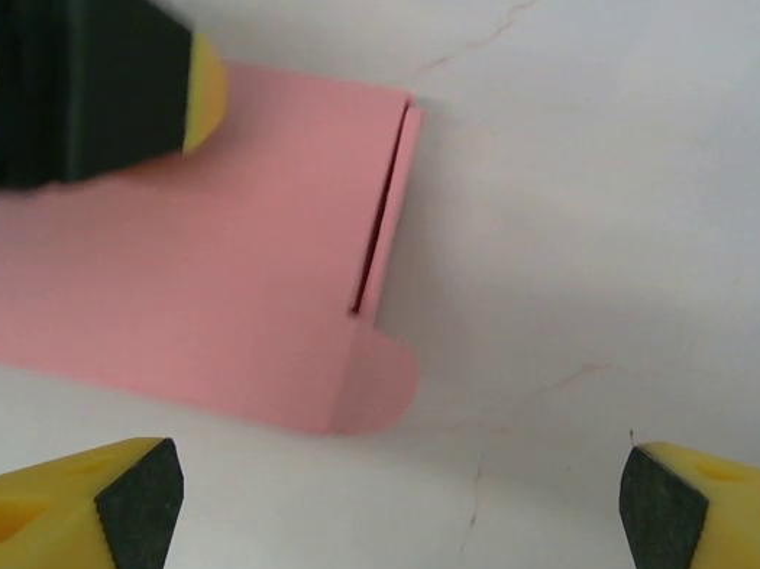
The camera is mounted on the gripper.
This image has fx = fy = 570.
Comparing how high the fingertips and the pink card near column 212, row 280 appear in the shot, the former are lower.
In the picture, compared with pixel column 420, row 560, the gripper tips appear higher.
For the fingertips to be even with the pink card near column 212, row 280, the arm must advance 10 cm.
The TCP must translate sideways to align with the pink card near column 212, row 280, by 6 cm to the left.
